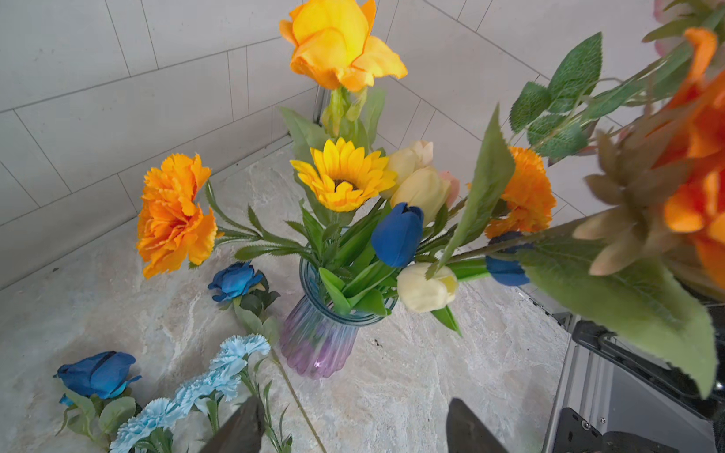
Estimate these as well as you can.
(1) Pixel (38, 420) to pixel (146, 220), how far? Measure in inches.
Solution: About 13.6in.
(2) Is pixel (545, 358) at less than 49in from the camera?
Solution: Yes.
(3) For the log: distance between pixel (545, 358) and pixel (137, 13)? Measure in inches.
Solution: About 30.5in.
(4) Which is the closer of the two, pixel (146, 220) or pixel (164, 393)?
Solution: Pixel (146, 220).
